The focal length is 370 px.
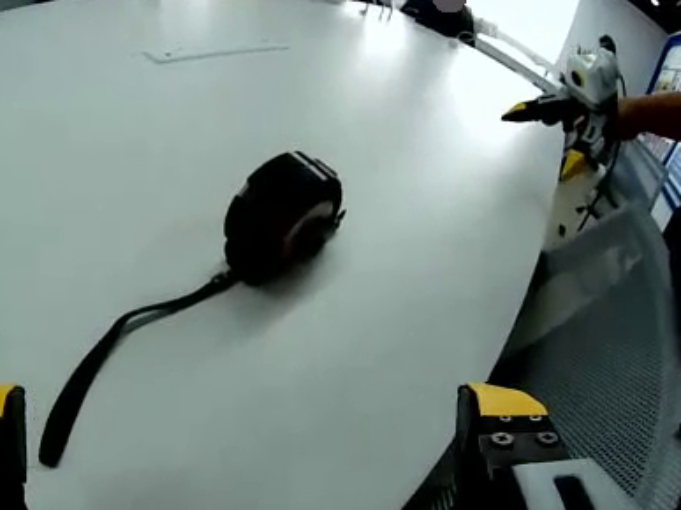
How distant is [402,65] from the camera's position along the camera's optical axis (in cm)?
83.1

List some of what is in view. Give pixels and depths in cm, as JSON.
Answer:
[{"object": "tape measure", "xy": [284, 213], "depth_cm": 22.8}]

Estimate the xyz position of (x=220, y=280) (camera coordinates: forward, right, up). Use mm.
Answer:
(258, -85, -19)

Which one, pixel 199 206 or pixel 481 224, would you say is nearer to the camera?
pixel 199 206

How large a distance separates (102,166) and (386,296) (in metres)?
0.29

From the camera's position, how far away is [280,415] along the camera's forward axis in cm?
21.9

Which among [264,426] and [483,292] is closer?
[264,426]

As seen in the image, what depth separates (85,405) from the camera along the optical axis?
6.59 inches

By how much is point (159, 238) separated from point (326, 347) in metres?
0.16

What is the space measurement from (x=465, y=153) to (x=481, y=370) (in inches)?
15.67

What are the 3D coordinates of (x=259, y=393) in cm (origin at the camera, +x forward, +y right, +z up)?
(22.2, -4.8, -8.8)

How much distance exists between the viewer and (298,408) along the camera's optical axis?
226 millimetres

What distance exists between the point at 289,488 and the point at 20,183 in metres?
0.34

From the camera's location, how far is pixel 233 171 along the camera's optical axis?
1.175ft

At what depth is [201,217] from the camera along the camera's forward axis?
0.30 metres

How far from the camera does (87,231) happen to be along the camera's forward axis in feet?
0.81

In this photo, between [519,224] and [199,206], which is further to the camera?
[519,224]

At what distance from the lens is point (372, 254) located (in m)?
0.35
